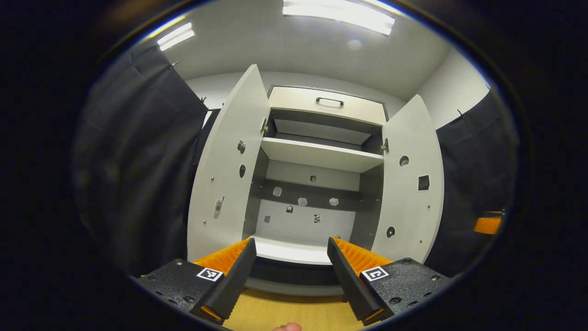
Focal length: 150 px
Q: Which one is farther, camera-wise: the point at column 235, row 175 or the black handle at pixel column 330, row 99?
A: the black handle at pixel column 330, row 99
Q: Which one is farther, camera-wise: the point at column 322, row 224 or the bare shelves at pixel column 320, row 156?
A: the point at column 322, row 224
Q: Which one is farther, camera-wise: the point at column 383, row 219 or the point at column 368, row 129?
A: the point at column 368, row 129
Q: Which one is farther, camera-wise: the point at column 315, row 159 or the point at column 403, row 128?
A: the point at column 315, row 159
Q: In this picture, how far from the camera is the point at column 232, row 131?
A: 0.13 m
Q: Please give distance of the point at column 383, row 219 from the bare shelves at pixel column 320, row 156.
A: 0.15 m
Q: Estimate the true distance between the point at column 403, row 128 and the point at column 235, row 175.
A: 0.22 m
